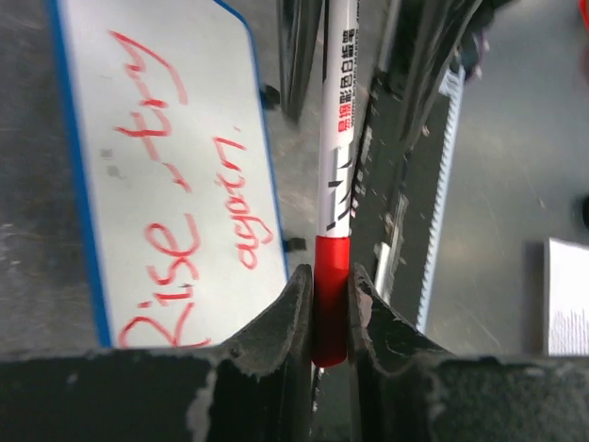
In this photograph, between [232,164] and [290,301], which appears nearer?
[290,301]

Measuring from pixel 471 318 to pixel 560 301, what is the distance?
15.0cm

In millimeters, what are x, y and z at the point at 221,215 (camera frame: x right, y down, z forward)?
(-57, -5, 335)

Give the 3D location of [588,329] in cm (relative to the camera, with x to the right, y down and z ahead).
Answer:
(43.8, 16.2, 56.2)

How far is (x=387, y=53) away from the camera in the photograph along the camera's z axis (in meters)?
0.502

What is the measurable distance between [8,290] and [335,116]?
35.4 centimetres

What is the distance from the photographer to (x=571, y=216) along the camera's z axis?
59.3cm

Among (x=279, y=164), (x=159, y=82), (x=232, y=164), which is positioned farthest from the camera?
(x=279, y=164)

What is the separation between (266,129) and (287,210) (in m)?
0.088

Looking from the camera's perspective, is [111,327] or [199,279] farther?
[199,279]

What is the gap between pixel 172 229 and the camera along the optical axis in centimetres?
28.5

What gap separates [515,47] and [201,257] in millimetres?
566

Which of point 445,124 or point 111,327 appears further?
point 445,124

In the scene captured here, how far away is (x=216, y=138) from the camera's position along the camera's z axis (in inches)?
13.53

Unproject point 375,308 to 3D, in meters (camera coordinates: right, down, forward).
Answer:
(0.020, 0.021, 0.097)

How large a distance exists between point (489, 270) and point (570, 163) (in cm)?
24.6

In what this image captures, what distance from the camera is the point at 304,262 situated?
441mm

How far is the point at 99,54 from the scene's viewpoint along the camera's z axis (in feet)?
0.832

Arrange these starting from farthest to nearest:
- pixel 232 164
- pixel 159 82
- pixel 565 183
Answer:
pixel 565 183
pixel 232 164
pixel 159 82

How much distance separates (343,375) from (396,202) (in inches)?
8.28

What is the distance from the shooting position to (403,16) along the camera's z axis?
505 mm

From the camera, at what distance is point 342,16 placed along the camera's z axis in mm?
114

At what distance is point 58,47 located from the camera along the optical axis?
234 mm
